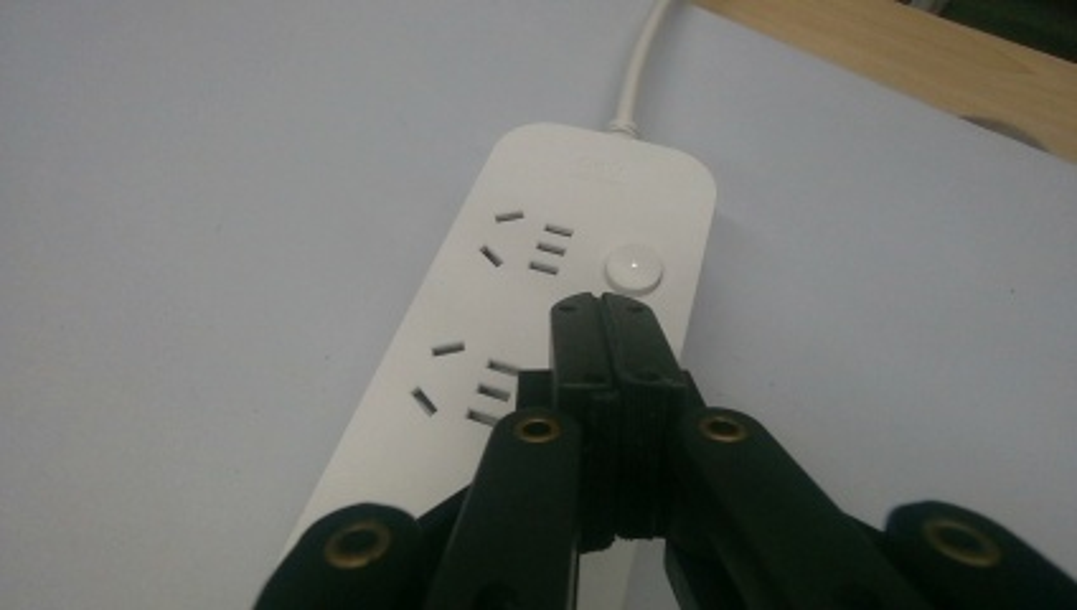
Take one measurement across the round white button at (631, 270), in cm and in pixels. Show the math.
True size ≈ 1.5 cm
Opposite edges: (605, 270), (664, 270)
Apparent size = 664 − 605 = 59 px
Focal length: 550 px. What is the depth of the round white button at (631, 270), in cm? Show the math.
Distance from the camera = focal length × true size ÷ apparent size = 550 × 1.5 ÷ 59 = 14.0 cm
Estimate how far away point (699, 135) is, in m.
0.208
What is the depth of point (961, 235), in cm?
18.6
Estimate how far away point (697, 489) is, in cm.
6.5
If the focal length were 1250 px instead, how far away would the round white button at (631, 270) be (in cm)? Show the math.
Distance from the camera = focal length × true size ÷ apparent size = 1250 × 1.5 ÷ 59 = 31.8 cm
